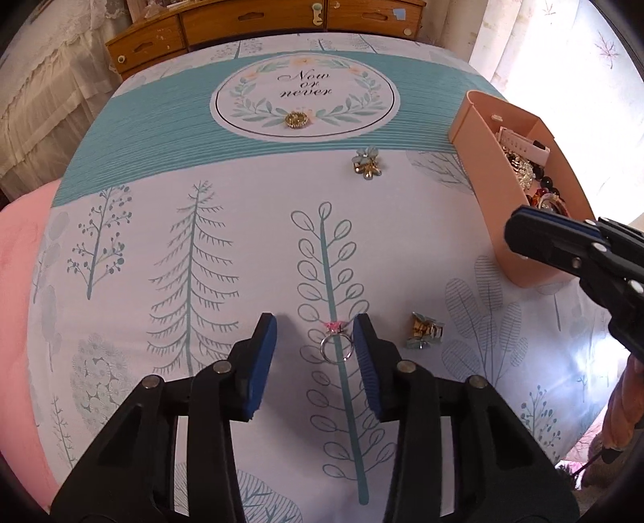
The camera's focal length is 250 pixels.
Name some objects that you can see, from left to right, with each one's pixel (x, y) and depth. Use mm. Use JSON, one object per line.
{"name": "round gold brooch", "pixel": [294, 119], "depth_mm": 184}
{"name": "small hair claw clip", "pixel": [365, 163], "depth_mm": 166}
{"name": "small hair claw clip", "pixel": [426, 331], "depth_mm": 112}
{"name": "pink storage box", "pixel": [480, 115], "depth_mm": 137}

